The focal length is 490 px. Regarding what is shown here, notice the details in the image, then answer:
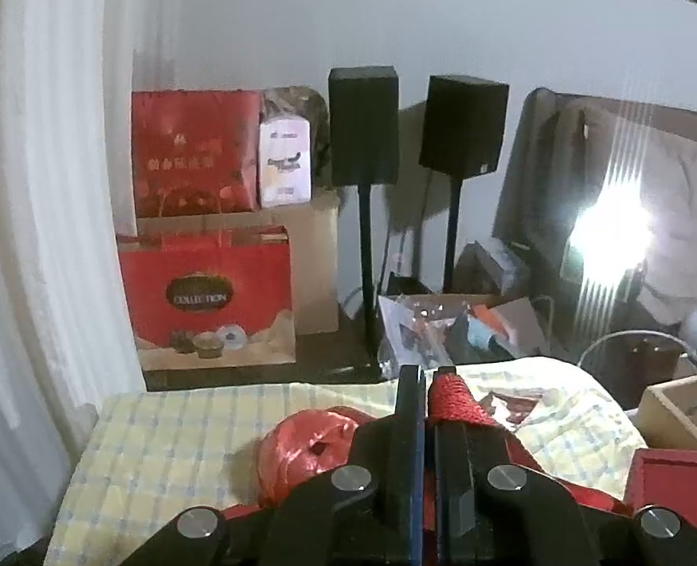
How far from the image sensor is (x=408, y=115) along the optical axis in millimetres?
1242

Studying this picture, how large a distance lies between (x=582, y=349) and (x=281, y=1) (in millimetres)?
1064

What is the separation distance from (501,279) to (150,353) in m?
0.815

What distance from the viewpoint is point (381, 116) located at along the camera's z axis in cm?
92.6

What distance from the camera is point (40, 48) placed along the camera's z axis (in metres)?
0.408

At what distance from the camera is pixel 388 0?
3.620 feet

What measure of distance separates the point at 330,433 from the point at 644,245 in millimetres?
698

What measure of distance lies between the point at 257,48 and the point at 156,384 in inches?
32.86

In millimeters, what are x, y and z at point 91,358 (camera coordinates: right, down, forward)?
(-348, 103, 590)

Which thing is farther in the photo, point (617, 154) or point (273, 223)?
point (617, 154)

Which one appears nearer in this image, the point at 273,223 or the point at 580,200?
the point at 273,223

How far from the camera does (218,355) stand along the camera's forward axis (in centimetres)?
89.2

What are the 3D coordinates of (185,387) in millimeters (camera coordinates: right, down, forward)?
(-319, 202, 904)

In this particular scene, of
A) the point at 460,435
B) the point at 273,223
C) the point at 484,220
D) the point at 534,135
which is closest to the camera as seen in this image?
the point at 460,435

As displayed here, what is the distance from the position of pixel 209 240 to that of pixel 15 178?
425 millimetres

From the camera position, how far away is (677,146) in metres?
1.044

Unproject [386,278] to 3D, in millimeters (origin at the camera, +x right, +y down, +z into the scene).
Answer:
(111, -14, 1428)

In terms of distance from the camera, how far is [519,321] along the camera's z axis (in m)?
1.019

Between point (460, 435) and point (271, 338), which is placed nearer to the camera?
point (460, 435)

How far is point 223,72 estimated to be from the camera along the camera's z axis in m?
1.161

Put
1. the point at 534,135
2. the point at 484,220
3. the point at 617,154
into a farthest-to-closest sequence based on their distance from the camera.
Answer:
the point at 484,220
the point at 534,135
the point at 617,154

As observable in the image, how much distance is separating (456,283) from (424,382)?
4.378 ft

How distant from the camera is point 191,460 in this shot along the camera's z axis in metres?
0.458
